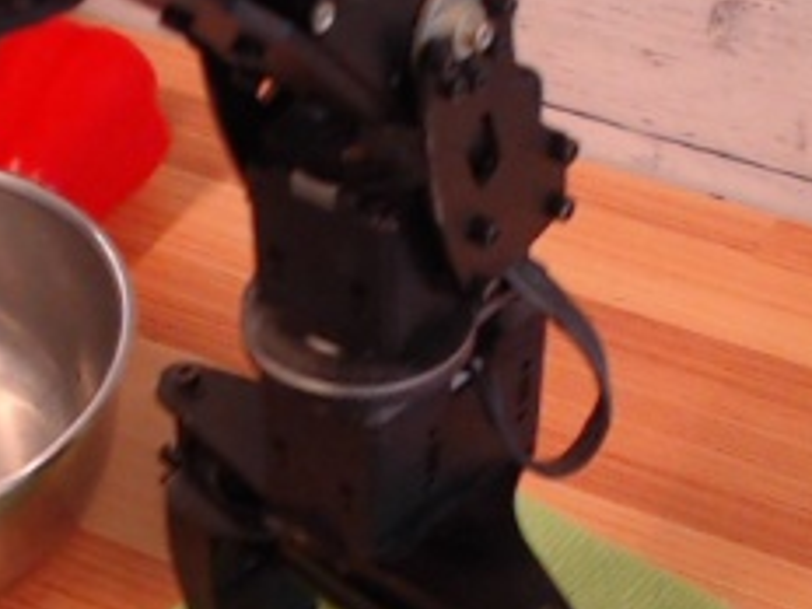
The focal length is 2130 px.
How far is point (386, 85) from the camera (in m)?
0.29
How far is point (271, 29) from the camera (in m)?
0.26
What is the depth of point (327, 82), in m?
0.28
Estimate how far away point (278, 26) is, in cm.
26.2
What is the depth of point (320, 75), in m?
0.28
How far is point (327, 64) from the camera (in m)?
0.28
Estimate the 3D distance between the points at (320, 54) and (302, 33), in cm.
0.7
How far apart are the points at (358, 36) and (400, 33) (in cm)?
0.9
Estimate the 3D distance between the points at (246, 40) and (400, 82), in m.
0.03
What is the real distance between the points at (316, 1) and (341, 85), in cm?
1.7
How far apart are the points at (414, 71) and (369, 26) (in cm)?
1.6
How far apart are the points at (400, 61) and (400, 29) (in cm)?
0.5
